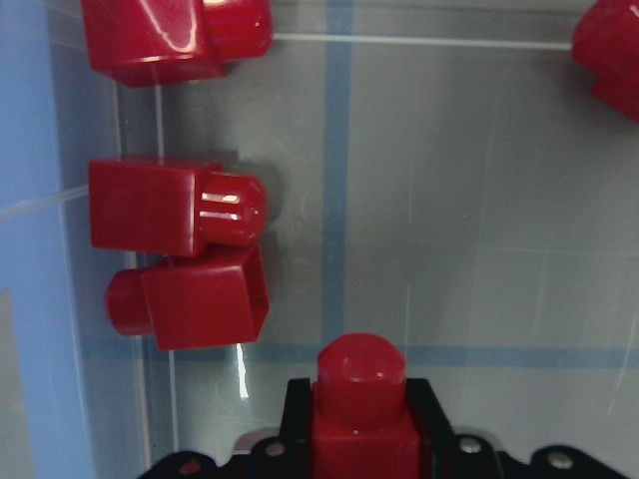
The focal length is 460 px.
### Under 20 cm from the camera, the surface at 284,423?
yes

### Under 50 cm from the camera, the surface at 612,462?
yes

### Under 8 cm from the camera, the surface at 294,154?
no

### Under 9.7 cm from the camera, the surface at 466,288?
no

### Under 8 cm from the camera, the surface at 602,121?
no

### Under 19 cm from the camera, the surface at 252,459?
yes

